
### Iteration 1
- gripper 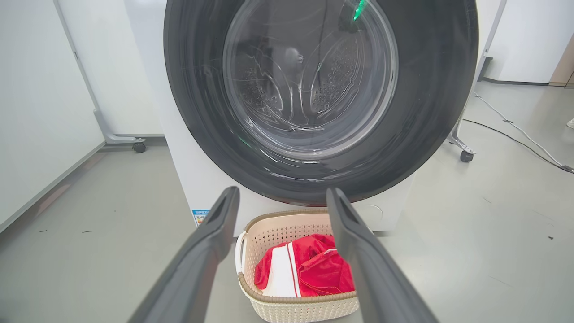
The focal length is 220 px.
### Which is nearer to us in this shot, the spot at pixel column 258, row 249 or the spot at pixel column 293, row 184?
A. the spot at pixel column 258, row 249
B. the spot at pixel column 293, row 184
B


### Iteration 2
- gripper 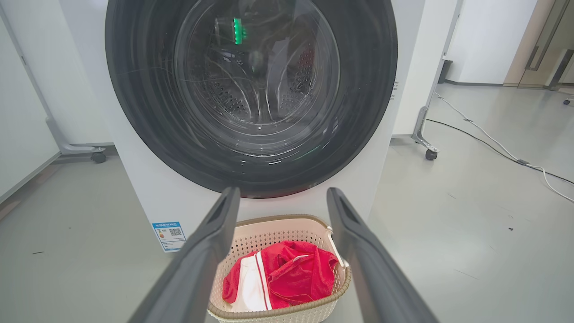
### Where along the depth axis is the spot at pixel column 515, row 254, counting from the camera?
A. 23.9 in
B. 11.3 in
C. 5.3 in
A

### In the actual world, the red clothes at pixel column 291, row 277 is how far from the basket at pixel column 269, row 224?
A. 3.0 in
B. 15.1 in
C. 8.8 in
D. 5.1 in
D

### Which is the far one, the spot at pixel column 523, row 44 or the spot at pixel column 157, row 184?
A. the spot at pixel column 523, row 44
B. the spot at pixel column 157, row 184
A

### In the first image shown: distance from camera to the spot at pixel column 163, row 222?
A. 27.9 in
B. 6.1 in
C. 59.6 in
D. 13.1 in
A


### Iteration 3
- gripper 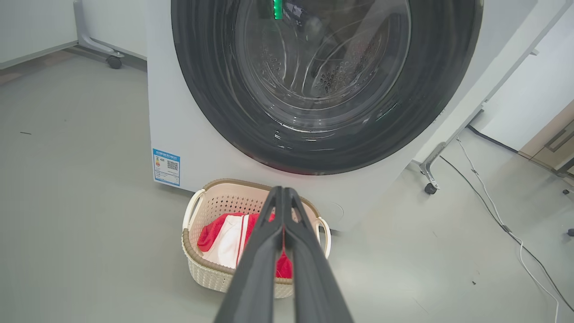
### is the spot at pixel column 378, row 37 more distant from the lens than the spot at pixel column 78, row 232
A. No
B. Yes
A

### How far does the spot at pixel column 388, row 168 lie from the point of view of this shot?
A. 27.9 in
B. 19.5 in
B

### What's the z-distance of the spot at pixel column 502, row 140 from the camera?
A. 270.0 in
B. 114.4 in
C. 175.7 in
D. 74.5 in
B

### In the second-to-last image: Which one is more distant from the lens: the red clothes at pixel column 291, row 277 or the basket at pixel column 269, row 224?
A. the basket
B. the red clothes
A

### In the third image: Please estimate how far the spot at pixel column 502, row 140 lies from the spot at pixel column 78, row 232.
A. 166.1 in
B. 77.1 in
A

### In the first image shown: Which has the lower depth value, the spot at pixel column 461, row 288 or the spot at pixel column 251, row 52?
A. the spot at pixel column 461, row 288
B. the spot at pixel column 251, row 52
B

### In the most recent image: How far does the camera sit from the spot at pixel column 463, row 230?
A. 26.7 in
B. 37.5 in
B

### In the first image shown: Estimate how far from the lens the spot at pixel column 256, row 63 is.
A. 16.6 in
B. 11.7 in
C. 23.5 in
A

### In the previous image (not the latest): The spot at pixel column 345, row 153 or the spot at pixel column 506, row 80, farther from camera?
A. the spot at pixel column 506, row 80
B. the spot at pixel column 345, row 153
A

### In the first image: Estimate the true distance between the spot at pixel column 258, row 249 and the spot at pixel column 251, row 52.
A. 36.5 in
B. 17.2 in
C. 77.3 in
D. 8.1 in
B

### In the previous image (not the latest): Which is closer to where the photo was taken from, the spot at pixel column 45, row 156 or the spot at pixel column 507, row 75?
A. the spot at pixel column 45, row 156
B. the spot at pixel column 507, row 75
A

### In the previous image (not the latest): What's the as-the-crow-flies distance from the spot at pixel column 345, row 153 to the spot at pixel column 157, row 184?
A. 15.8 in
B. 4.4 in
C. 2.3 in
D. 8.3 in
A

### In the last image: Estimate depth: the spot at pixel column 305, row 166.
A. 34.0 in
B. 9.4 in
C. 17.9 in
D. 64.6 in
C

